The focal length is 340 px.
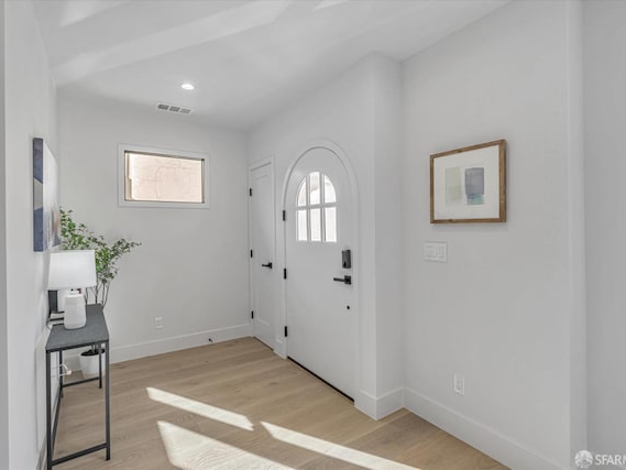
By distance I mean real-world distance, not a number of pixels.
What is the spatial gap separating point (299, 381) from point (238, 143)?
2.78 metres

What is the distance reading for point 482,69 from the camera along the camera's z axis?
80.7 inches

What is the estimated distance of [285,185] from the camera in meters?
3.39

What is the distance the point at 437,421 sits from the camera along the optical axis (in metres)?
2.31

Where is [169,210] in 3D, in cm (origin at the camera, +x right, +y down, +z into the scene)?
(-158, -27, 366)

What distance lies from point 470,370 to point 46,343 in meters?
2.48

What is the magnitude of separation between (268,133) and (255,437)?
286cm

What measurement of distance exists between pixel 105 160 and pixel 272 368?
8.64ft

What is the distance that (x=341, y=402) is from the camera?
261 cm

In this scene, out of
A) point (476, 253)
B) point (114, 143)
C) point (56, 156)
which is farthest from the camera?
point (114, 143)

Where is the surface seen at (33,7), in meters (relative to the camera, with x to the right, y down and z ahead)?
(-1.46, -1.19, 1.70)

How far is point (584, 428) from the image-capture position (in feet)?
5.89

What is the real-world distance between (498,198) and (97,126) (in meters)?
3.52

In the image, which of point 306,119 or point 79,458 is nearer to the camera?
point 79,458

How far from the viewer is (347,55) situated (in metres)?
2.40

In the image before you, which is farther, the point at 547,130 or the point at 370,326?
the point at 370,326

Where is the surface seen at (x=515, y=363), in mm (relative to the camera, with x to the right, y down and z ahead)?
(1112, 710, 1925)

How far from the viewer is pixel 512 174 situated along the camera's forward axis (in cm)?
191

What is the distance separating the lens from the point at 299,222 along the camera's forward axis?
10.6 feet

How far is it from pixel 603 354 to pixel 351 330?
1454 millimetres

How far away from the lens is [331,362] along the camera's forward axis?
2.87 metres

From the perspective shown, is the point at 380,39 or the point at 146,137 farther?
the point at 146,137

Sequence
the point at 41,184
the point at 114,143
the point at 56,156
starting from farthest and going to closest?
the point at 114,143
the point at 56,156
the point at 41,184
